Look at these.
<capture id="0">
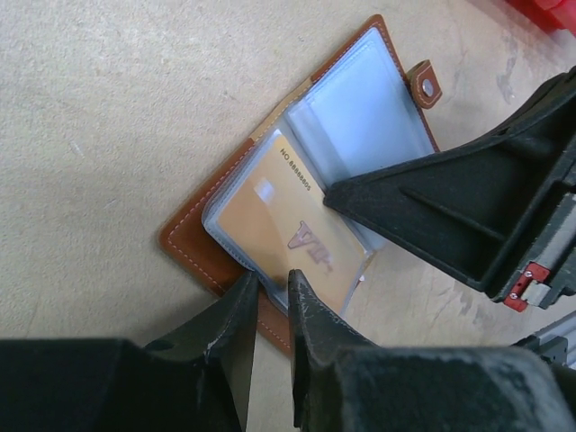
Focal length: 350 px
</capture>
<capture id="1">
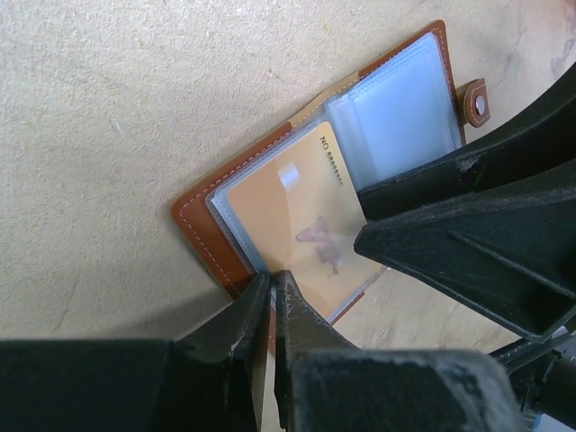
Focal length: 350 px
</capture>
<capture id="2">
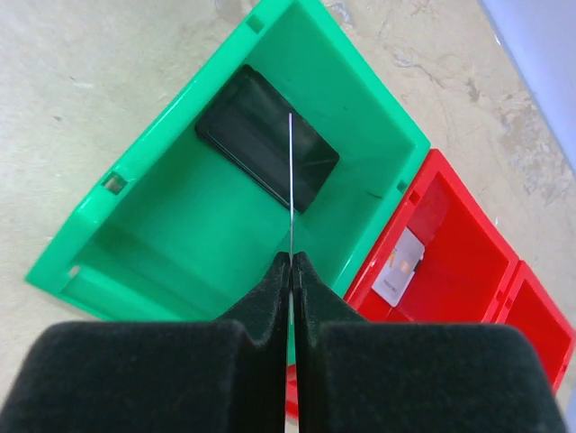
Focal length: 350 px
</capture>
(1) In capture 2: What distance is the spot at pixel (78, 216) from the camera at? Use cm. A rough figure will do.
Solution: 13 centimeters
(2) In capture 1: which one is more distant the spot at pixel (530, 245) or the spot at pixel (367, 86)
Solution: the spot at pixel (367, 86)
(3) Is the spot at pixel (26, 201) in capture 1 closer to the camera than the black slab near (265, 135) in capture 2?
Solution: yes
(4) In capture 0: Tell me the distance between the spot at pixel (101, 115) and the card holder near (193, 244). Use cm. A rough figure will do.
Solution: 6 centimeters
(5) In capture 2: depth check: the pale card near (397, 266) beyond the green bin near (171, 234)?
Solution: yes
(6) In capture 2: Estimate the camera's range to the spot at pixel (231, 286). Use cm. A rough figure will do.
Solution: 23 centimeters
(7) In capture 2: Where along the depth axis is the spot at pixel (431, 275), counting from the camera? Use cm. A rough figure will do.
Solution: 30 centimeters
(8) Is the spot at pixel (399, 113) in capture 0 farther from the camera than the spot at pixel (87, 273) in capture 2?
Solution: yes
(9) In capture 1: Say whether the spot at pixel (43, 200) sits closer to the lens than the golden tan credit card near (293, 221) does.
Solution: yes
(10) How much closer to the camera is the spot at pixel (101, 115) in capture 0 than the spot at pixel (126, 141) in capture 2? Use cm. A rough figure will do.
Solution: 8 centimeters
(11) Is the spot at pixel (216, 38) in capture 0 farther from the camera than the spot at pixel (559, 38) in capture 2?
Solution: no
